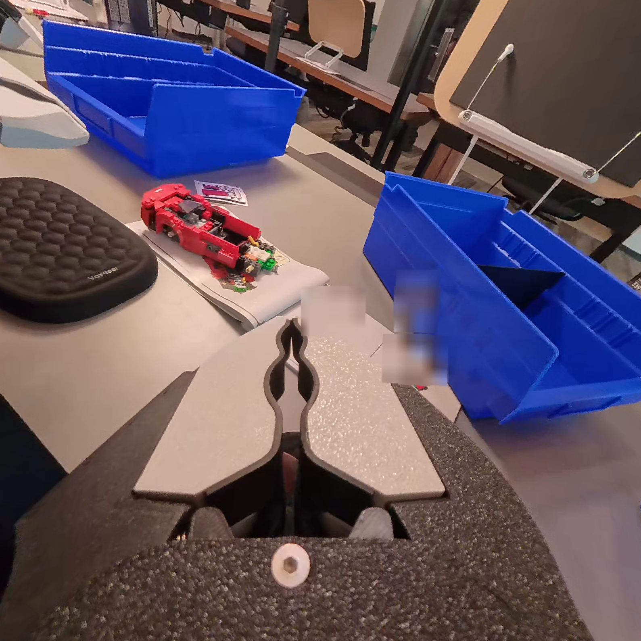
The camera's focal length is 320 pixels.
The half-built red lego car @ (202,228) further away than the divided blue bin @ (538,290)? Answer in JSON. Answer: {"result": false}
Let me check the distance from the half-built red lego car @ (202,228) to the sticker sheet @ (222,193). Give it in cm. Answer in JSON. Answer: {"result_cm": 12.9}
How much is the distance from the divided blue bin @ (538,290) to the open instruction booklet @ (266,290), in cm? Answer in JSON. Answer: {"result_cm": 34.1}
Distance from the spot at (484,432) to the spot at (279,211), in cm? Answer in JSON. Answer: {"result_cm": 37.1}
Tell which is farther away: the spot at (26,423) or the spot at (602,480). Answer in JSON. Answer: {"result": "spot at (602,480)"}
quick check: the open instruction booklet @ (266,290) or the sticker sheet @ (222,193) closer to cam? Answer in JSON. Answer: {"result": "open instruction booklet"}
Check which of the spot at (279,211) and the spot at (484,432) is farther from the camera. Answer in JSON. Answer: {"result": "spot at (279,211)"}
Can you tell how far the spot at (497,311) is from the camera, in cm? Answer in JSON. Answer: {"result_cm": 27.1}
